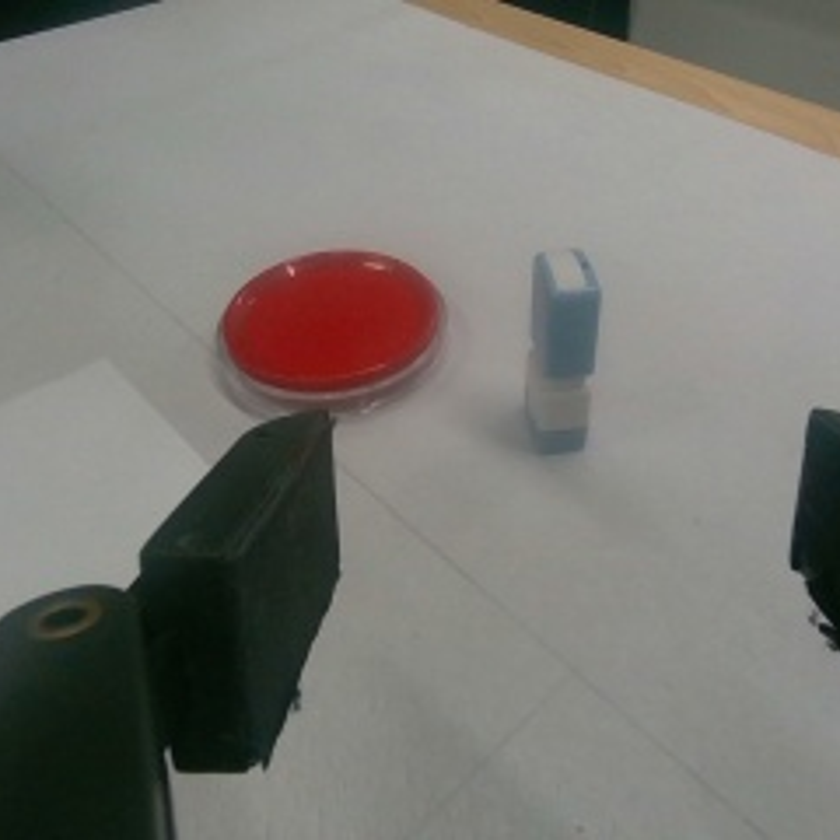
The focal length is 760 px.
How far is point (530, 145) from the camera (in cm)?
38.9
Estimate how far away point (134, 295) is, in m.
0.301
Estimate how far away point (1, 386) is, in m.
0.265
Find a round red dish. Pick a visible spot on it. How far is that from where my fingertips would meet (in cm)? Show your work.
Where the fingertips would meet: pixel (559, 463), depth ≈ 11.2 cm
Round red dish: pixel (334, 323), depth ≈ 26.8 cm
Ahead = object depth − fingertip depth = 26.8 − 11.2 = 15.6 cm
Right of the fingertips ≈ -6.7 cm
Down from the fingertips ≈ -4.0 cm
Distance = √(ahead² + right² + down²) = √(15.6² + (-6.7)² + (-4.0)²) = 17.4 cm
